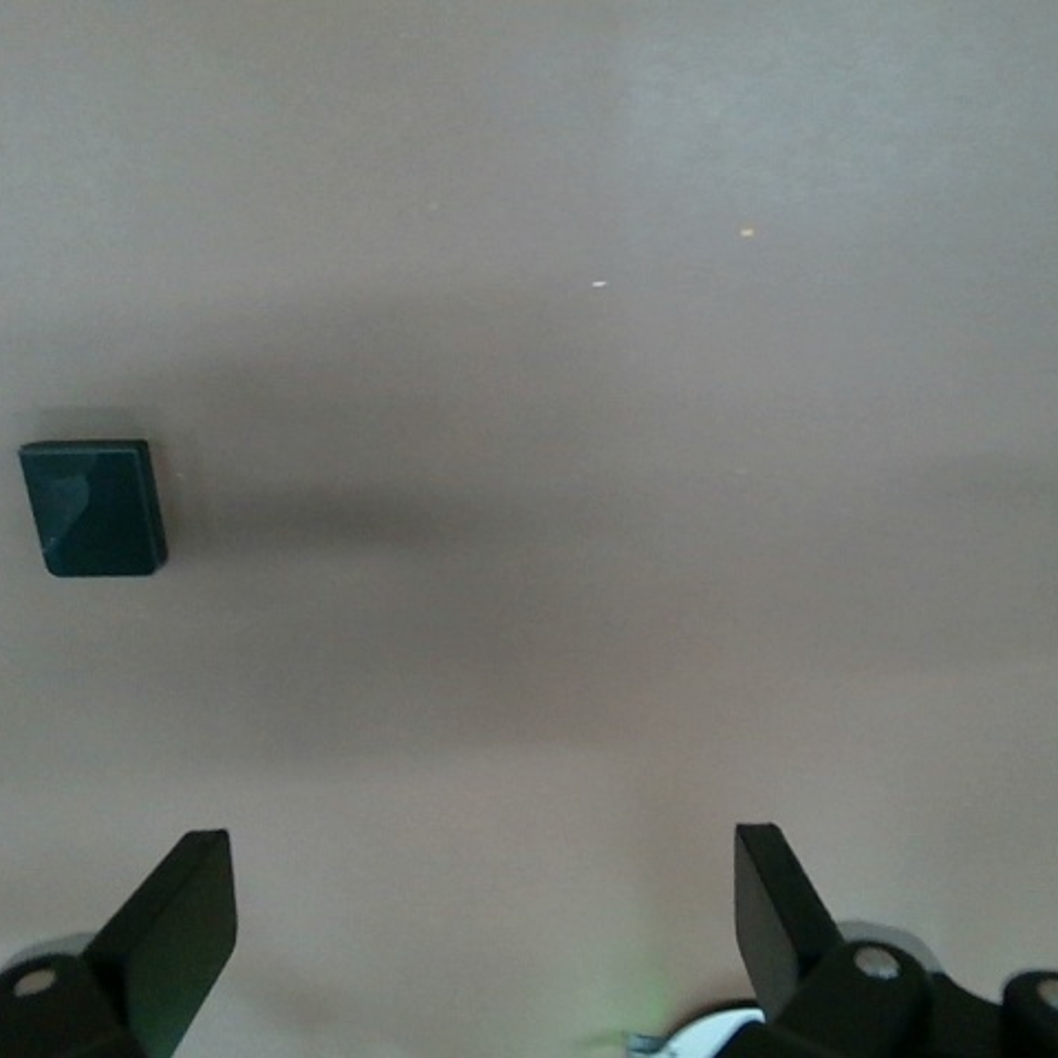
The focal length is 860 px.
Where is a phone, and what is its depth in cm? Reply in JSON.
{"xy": [91, 503], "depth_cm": 50.3}
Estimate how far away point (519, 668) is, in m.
0.55
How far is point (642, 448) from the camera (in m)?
0.50
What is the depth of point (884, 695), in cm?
55.2
